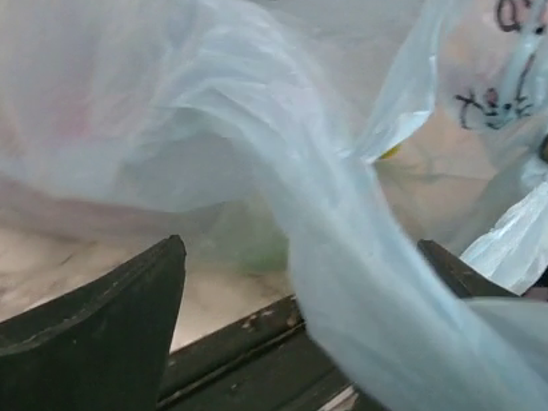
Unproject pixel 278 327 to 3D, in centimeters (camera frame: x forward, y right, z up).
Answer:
(39.9, 0.4, -9.2)

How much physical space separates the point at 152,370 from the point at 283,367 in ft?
0.940

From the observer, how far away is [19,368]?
0.071 meters

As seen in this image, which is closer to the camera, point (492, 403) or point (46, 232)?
point (492, 403)

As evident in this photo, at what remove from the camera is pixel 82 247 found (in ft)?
1.038

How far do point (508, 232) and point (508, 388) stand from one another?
0.174 metres

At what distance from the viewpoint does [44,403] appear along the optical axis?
0.255 feet

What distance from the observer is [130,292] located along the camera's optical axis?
10.9 cm

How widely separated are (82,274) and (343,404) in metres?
0.236

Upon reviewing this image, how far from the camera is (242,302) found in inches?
14.99

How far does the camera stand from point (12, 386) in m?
0.070

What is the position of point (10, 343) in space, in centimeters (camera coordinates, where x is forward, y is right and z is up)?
(8.0, -3.8, -2.0)

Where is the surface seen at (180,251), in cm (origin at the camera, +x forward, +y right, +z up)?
(14.6, -2.5, -1.2)

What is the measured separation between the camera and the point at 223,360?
365 mm

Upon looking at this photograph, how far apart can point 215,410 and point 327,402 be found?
10.3 cm

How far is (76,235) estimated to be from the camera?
0.311 metres

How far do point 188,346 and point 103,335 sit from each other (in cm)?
26.5

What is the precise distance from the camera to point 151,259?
0.127 metres

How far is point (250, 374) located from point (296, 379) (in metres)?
0.044
